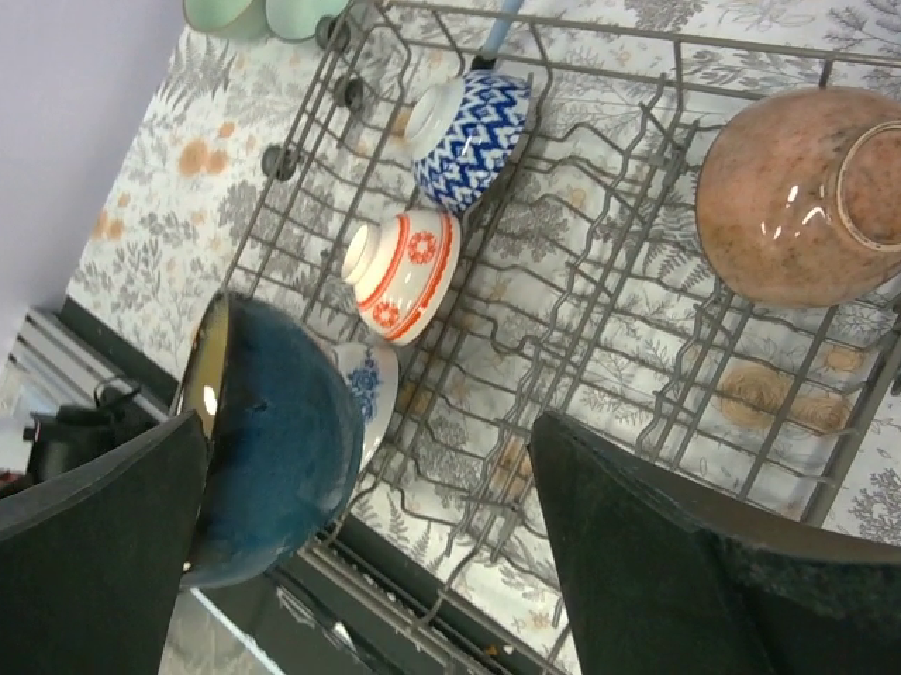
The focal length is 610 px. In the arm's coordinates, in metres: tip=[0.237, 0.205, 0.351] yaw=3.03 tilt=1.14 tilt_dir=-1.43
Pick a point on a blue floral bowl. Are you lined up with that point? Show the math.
Blue floral bowl: pixel (370, 387)
Going straight down, the gripper lands at: (603, 449)
Gap right in the picture ≈ -0.146 m
Gap up in the picture ≈ 0.046 m
Picture right, in the arm's axes = (cos(yaw), sin(yaw)) = (cos(3.03), sin(3.03)) = (-0.994, 0.111)
Picture up, in the arm's axes = (-sin(yaw), cos(yaw)) = (-0.111, -0.994)
Move = gap right × picture right + gap up × picture up = -0.146 × (-0.994, 0.111) + 0.046 × (-0.111, -0.994) = (0.140, -0.062) m
New position = tip + move = (0.237, 0.205) + (0.140, -0.062) = (0.377, 0.143) m
Length of the move = √(0.140² + (-0.062)²) = 0.153 m
Lined up (within 0.02 m)? 0.153 ≥ 0.02, so no
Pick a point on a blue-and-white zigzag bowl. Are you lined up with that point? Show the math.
Blue-and-white zigzag bowl: pixel (472, 134)
Going straight down, the gripper lands at: (603, 449)
Gap right in the picture ≈ -0.057 m
Gap up in the picture ≈ 0.220 m
Picture right, in the arm's axes = (cos(yaw), sin(yaw)) = (cos(3.03), sin(3.03)) = (-0.994, 0.111)
Picture up, in the arm's axes = (-sin(yaw), cos(yaw)) = (-0.111, -0.994)
Move = gap right × picture right + gap up × picture up = -0.057 × (-0.994, 0.111) + 0.220 × (-0.111, -0.994) = (0.032, -0.225) m
New position = tip + move = (0.237, 0.205) + (0.032, -0.225) = (0.269, -0.020) m
Length of the move = √(0.032² + (-0.225)²) = 0.227 m
Lined up (within 0.02 m)? 0.227 ≥ 0.02, so no
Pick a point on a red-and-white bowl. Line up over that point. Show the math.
Red-and-white bowl: pixel (404, 274)
Going straight down, the gripper lands at: (603, 449)
Gap right in the picture ≈ -0.112 m
Gap up in the picture ≈ 0.124 m
Picture right, in the arm's axes = (cos(yaw), sin(yaw)) = (cos(3.03), sin(3.03)) = (-0.994, 0.111)
Picture up, in the arm's axes = (-sin(yaw), cos(yaw)) = (-0.111, -0.994)
Move = gap right × picture right + gap up × picture up = -0.112 × (-0.994, 0.111) + 0.124 × (-0.111, -0.994) = (0.098, -0.136) m
New position = tip + move = (0.237, 0.205) + (0.098, -0.136) = (0.335, 0.069) m
Length of the move = √(0.098² + (-0.136)²) = 0.168 m
Lined up to begin with (within 0.02 m)? 0.168 ≥ 0.02, so no
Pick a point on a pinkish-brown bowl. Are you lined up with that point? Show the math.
Pinkish-brown bowl: pixel (817, 190)
Going straight down, the gripper lands at: (603, 449)
Gap right in the picture ≈ 0.132 m
Gap up in the picture ≈ 0.125 m
Picture right, in the arm's axes = (cos(yaw), sin(yaw)) = (cos(3.03), sin(3.03)) = (-0.994, 0.111)
Picture up, in the arm's axes = (-sin(yaw), cos(yaw)) = (-0.111, -0.994)
Move = gap right × picture right + gap up × picture up = 0.132 × (-0.994, 0.111) + 0.125 × (-0.111, -0.994) = (-0.145, -0.110) m
New position = tip + move = (0.237, 0.205) + (-0.145, -0.110) = (0.092, 0.095) m
Length of the move = √((-0.145)² + (-0.110)²) = 0.182 m
Lined up (within 0.02 m)? 0.182 ≥ 0.02, so no
